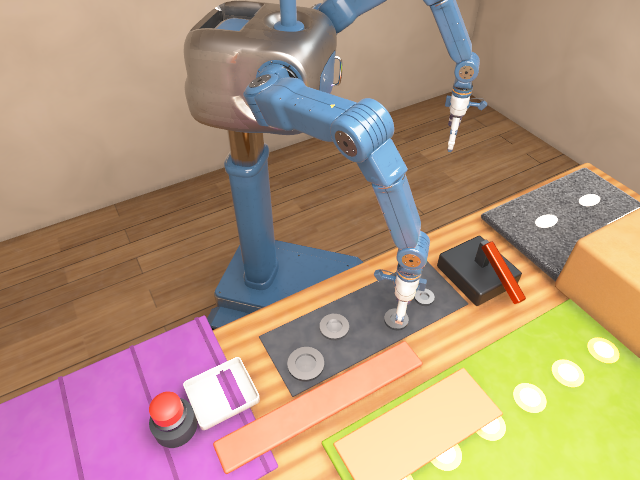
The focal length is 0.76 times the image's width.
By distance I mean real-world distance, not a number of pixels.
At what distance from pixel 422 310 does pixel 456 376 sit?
218mm

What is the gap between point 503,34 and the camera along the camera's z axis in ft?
10.277

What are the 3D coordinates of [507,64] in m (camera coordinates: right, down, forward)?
(1.227, -1.149, 3.192)

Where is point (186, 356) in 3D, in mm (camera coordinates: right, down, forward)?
(-347, 303, 1269)

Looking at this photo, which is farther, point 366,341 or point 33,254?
point 33,254

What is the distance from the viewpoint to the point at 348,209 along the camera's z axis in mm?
2730

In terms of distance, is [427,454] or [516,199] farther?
[516,199]

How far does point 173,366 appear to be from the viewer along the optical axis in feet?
4.098

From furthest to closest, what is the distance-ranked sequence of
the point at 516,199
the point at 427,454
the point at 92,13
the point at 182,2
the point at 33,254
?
the point at 33,254, the point at 182,2, the point at 92,13, the point at 516,199, the point at 427,454

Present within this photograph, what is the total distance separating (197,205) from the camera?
277.1 centimetres

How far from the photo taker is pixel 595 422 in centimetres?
112.4

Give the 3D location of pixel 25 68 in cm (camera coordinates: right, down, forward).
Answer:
(-129.3, -75.3, 214.1)

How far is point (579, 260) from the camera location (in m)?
1.291

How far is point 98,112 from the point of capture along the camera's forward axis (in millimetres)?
2420

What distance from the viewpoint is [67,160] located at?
249.4cm

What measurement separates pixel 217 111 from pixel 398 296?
0.688 meters

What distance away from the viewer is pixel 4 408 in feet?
3.860

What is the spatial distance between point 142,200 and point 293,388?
1.961m

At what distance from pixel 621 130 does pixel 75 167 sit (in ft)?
9.640

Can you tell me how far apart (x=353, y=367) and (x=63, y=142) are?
6.484 ft

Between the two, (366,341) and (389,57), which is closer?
(366,341)

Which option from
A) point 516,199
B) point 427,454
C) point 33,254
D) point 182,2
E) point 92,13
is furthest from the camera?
point 33,254

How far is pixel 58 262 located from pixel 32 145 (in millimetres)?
588
